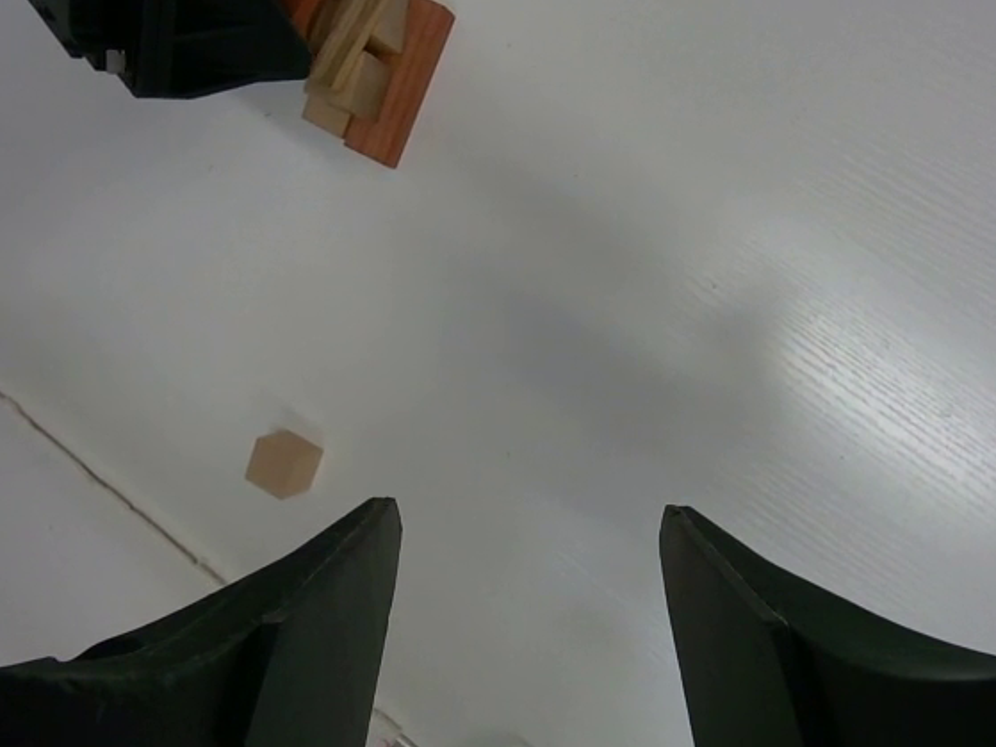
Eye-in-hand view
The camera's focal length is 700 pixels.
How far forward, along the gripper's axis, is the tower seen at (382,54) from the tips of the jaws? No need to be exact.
0.32 m.

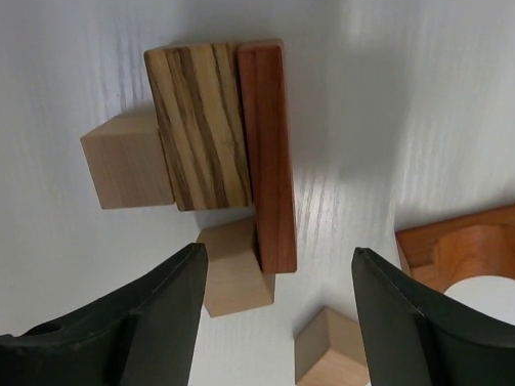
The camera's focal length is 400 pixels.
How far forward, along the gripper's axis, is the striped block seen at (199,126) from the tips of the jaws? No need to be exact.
0.03 m.

